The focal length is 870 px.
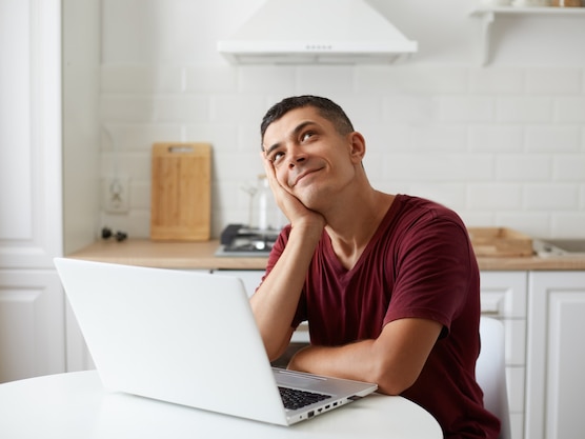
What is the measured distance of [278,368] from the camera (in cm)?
163

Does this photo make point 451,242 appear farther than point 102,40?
No

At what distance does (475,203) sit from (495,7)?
0.75 metres

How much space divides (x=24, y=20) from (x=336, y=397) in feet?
6.69

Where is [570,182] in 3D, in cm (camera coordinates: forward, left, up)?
(343, -109, 14)

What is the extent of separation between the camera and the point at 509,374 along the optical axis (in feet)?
9.53

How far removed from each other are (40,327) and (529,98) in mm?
2017

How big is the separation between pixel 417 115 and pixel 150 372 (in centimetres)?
222

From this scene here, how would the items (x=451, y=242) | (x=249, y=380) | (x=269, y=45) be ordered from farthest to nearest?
(x=269, y=45) > (x=451, y=242) > (x=249, y=380)

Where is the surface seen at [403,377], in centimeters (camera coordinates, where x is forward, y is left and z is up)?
(151, -19, -27)

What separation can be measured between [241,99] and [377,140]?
554 millimetres

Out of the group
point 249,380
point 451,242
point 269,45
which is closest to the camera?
point 249,380

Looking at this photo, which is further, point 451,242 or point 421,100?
point 421,100

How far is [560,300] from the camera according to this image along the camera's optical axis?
288 cm

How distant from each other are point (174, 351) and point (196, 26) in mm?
2289

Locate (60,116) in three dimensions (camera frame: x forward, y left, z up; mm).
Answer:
(2946, 783, 348)

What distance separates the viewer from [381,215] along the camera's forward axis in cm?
182

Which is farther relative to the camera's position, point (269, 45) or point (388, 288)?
point (269, 45)

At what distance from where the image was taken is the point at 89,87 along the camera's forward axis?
3.29 metres

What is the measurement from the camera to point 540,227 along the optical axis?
3.45 meters

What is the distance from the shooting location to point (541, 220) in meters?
3.44

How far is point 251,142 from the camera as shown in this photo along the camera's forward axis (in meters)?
3.42

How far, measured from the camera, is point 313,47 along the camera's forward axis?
2.95 metres
